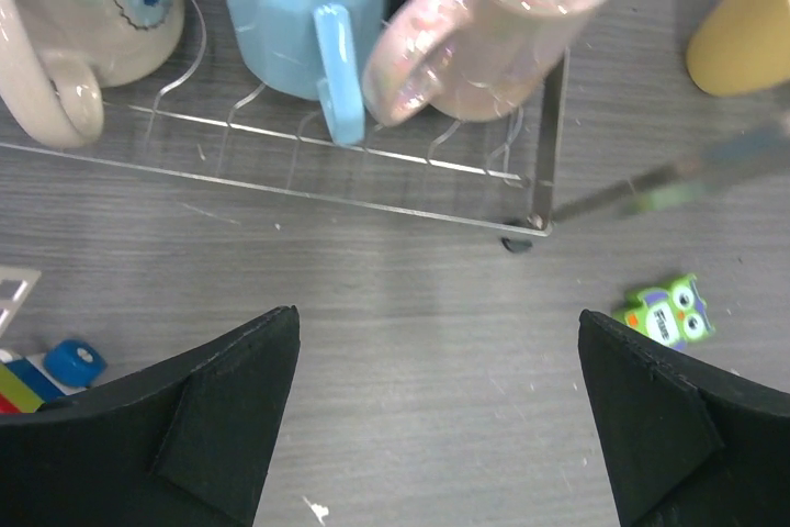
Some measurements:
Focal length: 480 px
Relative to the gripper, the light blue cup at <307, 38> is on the left.
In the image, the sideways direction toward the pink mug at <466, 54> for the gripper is right.
